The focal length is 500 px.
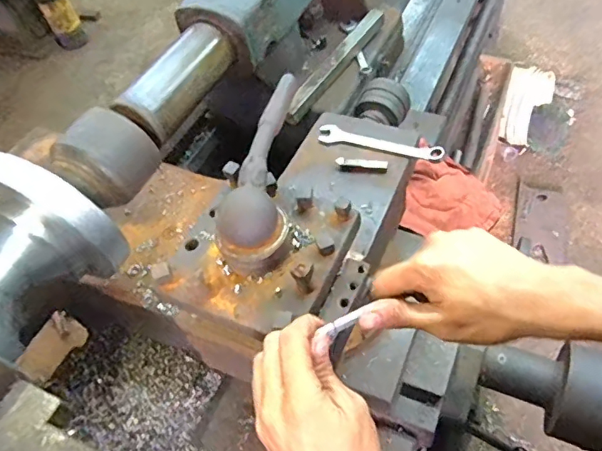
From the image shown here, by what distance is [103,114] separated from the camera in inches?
22.45

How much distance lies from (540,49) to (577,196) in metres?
0.835

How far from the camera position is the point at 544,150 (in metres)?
1.848

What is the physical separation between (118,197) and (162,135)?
0.095 meters

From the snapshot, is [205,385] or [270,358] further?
[205,385]

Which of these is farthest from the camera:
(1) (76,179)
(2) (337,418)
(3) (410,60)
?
(3) (410,60)

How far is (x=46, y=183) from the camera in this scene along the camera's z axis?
48.5 cm

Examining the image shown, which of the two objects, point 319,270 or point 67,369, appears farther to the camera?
point 67,369

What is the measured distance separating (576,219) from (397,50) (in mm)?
1100

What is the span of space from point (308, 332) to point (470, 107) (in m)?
1.329

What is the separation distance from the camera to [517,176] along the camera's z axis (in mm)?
1772

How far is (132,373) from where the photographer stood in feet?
2.401

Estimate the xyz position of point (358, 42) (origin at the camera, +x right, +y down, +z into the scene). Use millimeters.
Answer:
(101, -320, 862)

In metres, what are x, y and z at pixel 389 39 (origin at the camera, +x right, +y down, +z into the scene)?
(0.169, -0.353, 0.929)

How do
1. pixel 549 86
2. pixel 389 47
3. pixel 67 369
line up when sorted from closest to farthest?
1. pixel 67 369
2. pixel 389 47
3. pixel 549 86

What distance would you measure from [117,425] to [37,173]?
380 millimetres

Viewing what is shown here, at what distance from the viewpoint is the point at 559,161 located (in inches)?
72.50

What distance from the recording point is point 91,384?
78.3 centimetres

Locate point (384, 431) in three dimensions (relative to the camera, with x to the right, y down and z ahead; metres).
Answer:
(0.095, 0.232, 0.573)

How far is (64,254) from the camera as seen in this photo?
0.512 m

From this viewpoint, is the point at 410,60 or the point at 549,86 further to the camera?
the point at 549,86

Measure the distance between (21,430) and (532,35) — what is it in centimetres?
233.6

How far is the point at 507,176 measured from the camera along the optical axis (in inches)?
70.09
